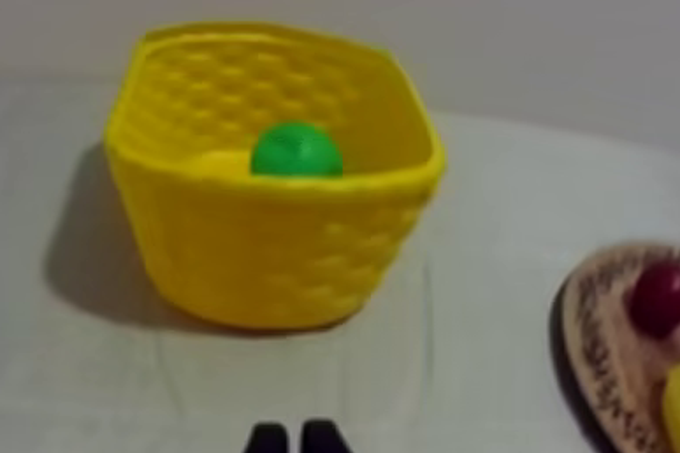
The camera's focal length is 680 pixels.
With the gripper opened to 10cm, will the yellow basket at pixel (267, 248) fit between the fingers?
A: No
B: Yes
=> A: No
